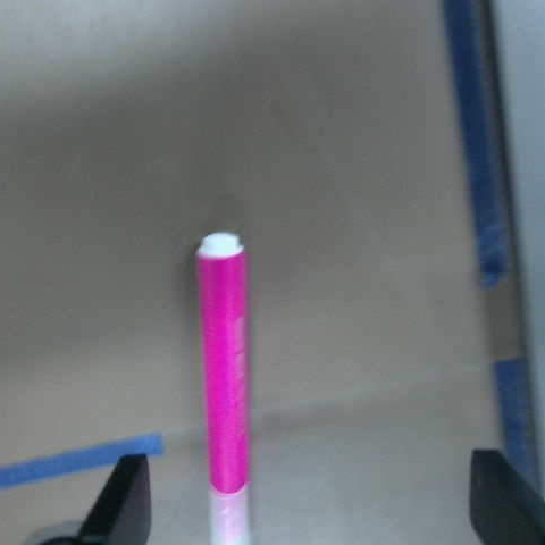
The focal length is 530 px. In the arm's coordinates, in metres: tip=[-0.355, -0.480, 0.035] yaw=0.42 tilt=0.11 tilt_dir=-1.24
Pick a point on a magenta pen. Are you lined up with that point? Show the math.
Magenta pen: at (220, 254)
Going straight down, the gripper lands at: (298, 394)
Gap right in the image ≈ -0.028 m
Gap up in the image ≈ 0.058 m
Image right, in the arm's axes = (cos(yaw), sin(yaw)) = (cos(0.42), sin(0.42)) = (0.913, 0.408)
Image up, in the arm's axes = (-sin(yaw), cos(yaw)) = (-0.408, 0.913)
Move = gap right × image right + gap up × image up = -0.028 × (0.913, 0.408) + 0.058 × (-0.408, 0.913) = (-0.049, 0.042) m
New position = tip + move = (-0.355, -0.480) + (-0.049, 0.042) = (-0.404, -0.438) m
Distance to move = √((-0.049)² + 0.042²) = 0.065 m
Lined up (within 0.02 m)? 0.065 ≥ 0.02, so no
